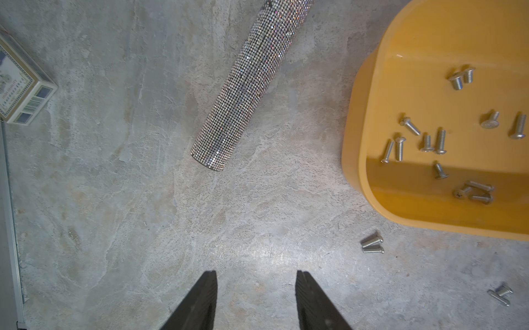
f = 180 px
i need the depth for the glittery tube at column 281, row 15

Approx. 15.5 centimetres.

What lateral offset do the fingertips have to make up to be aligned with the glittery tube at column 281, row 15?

2.0 centimetres to the right.

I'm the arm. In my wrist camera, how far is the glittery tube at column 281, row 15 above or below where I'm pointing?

12.7 centimetres up.

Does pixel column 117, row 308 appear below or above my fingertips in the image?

Below.

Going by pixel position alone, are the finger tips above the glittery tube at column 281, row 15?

No.

